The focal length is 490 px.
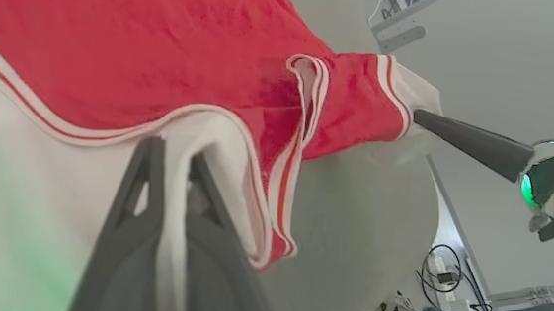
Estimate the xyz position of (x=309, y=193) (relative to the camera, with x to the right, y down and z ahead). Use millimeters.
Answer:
(22, 28, 389)

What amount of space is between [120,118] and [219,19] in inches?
5.10

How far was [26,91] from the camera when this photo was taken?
189mm

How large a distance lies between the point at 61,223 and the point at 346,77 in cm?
25.1

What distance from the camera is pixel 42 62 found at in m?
0.200

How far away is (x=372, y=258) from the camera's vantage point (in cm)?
44.3

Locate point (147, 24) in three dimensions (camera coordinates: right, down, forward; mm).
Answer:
(-72, -73, 262)

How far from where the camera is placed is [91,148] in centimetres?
20.2

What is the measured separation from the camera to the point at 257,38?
353 millimetres

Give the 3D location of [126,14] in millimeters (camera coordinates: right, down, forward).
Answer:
(-81, -76, 251)

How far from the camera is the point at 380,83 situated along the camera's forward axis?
15.22 inches

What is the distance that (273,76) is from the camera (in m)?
0.351

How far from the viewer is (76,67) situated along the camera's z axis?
214 millimetres

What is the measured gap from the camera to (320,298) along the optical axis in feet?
1.184

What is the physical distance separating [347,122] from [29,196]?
247 millimetres

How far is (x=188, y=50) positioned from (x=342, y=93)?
13.0 cm
